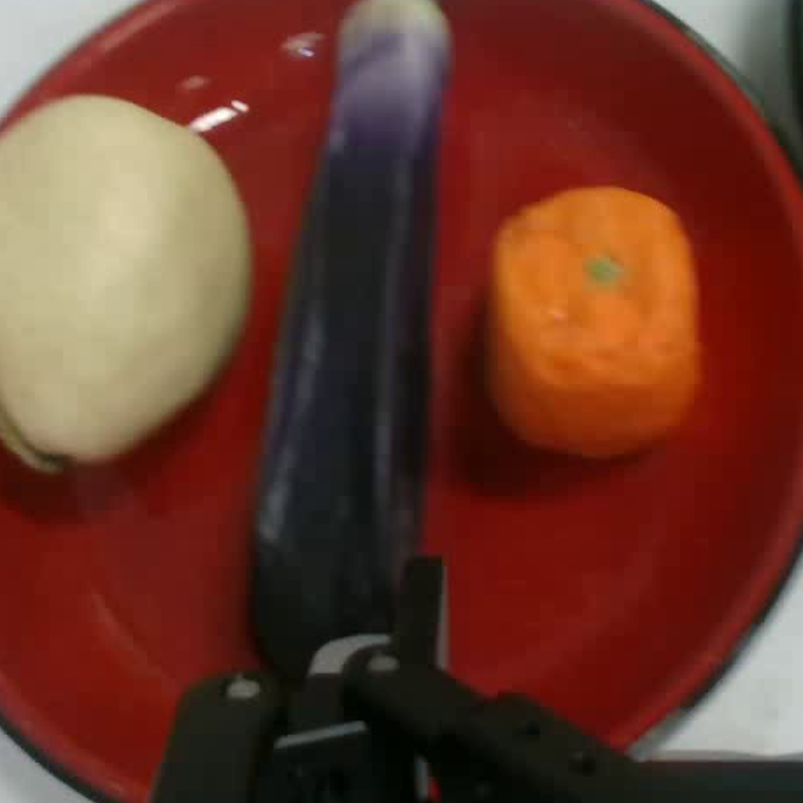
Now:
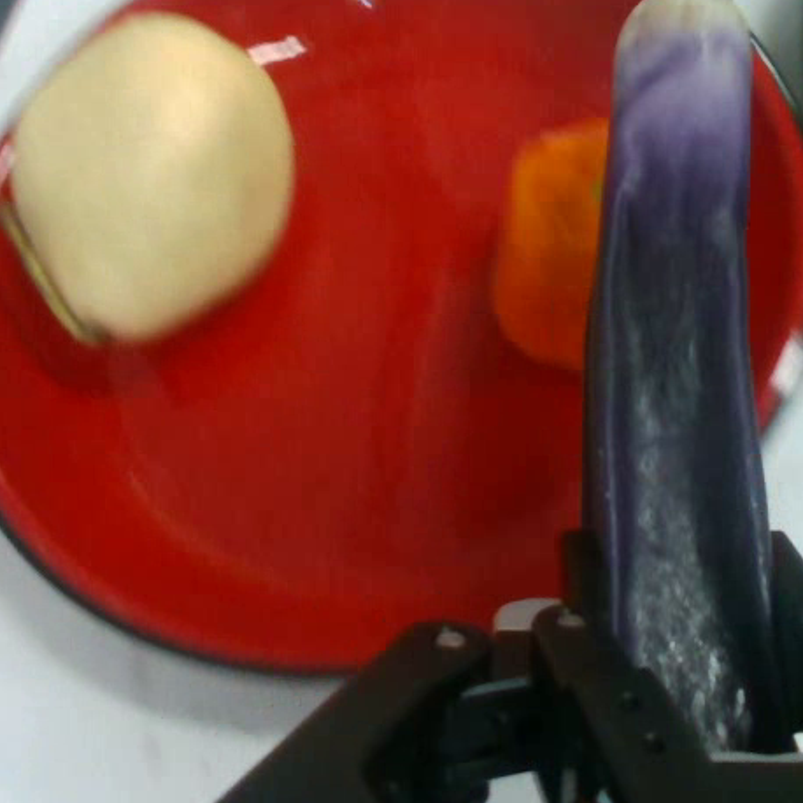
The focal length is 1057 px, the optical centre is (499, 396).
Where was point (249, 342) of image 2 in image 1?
[227, 448]
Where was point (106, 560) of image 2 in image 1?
[90, 719]
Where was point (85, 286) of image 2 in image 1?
[40, 420]
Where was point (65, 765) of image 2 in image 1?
out of view
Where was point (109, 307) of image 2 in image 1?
[70, 439]
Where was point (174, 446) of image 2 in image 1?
[154, 571]
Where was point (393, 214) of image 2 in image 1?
hidden
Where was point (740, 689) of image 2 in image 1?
out of view
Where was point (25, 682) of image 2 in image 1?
out of view
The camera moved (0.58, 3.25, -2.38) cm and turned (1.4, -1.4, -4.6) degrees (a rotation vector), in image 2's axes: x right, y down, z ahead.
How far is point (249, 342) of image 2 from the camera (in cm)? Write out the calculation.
Match in image 1: (227, 448)
Lens distortion: small
With the camera's turn undone = (227, 448) rotated by (-1.4, 1.4, 4.6) degrees = (250, 453)
Shift in y = 453 − 342 = 111 px
Pixels from centre = 453 − 396 = 57 px
Depth = (focal length × move down − pixels from centre × move ahead) / shift = (1057 × 3.25 − 57 × (-2.38)) / 111 = (3435.25 − (-135.66)) / 111 = 3570.91 / 111 = 32.2 cm
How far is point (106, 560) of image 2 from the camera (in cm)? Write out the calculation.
Match in image 1: (90, 719)
Lens distortion: small
With the camera's turn undone = (90, 719) rotated by (-1.4, 1.4, 4.6) degrees = (91, 711)
Shift in y = 711 − 560 = 151 px
Pixels from centre = 711 − 396 = 315 px
Depth = (focal length × move down − pixels from centre × move ahead) / shift = (1057 × 3.25 − 315 × (-2.38)) / 151 = (3435.25 − (-749.7)) / 151 = 4184.95 / 151 = 27.7 cm
